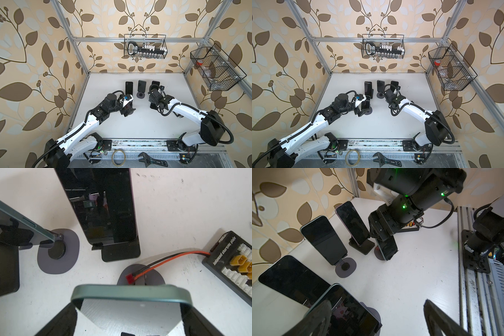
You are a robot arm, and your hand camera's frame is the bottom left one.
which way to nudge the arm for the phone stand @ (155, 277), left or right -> That's right.
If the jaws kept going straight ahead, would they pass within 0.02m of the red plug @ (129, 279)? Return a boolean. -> false
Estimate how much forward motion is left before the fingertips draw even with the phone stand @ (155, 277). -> Close to 9.7cm.
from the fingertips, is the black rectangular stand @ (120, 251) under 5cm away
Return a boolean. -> false
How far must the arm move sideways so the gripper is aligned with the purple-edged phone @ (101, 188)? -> It comes to 2.8cm left.
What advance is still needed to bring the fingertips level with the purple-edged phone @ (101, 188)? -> Approximately 7.5cm.
